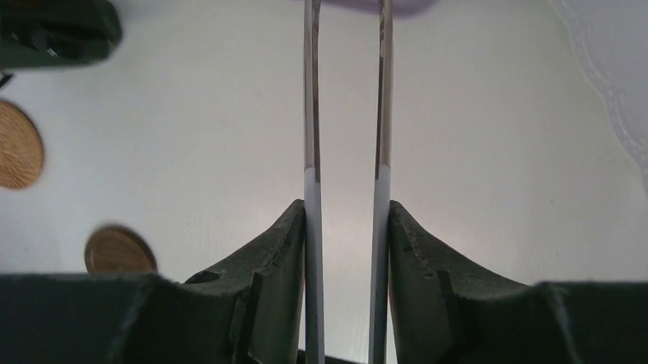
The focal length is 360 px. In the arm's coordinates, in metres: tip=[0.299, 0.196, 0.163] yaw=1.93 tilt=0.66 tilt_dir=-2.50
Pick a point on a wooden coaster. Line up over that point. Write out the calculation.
Wooden coaster: pixel (20, 139)
Spot straight below the gripper: (388, 139)
Offset right in the image ~ -0.390 m
Offset up in the image ~ -0.017 m
Image right, in the arm's axes = (cos(yaw), sin(yaw)) = (cos(1.93), sin(1.93)) = (-0.352, 0.936)
Image up, in the arm's axes = (-sin(yaw), cos(yaw)) = (-0.936, -0.352)
Move = offset right * image right + offset up * image up = -0.390 * (-0.352, 0.936) + (-0.017) * (-0.936, -0.352) = (0.153, -0.359) m
Target = tip + move = (0.299, 0.196) + (0.153, -0.359) = (0.452, -0.163) m
Length of the move = sqrt(0.153**2 + (-0.359)**2) = 0.390 m
Lined up already (within 0.02 m)? 0.390 >= 0.02, so no
